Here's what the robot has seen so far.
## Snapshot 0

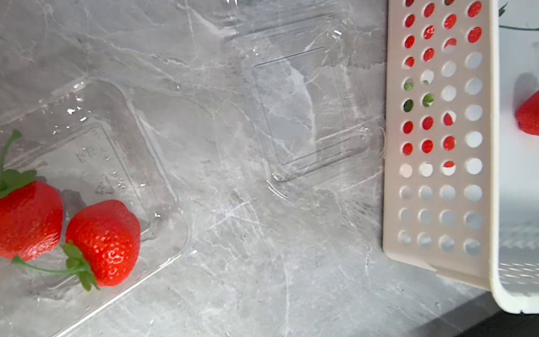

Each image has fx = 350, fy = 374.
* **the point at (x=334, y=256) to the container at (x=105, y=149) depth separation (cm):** 8
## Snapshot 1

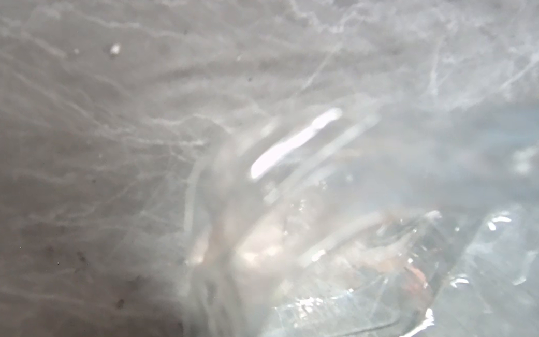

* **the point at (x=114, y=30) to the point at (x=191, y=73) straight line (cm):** 2
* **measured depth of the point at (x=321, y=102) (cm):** 10
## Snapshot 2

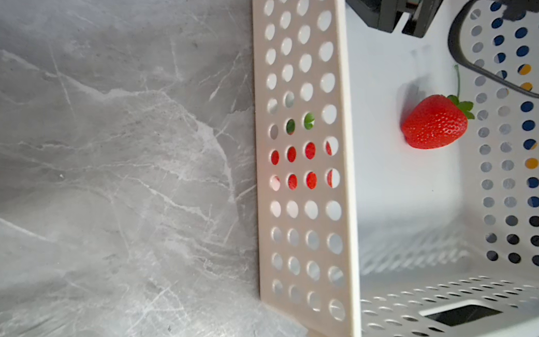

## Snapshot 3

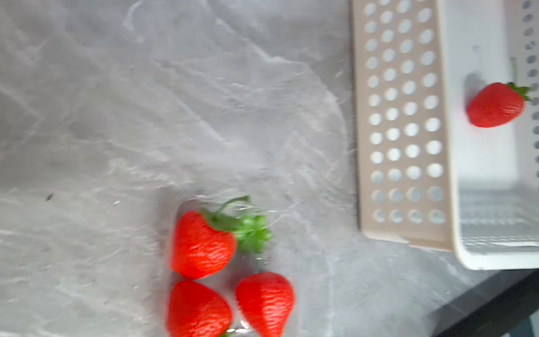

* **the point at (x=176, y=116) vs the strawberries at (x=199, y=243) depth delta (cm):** 3
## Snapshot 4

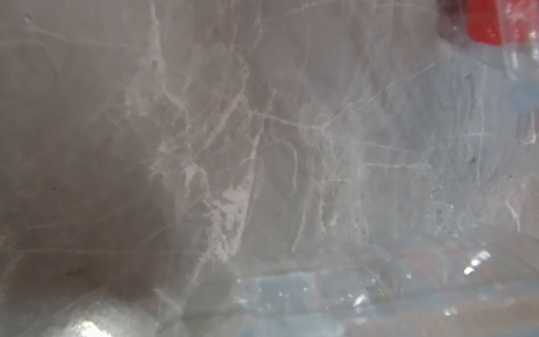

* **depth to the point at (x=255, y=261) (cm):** 12
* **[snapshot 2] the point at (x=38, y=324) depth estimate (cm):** 15
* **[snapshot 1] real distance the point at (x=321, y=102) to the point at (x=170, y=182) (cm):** 4
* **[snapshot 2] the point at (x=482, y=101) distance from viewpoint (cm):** 37
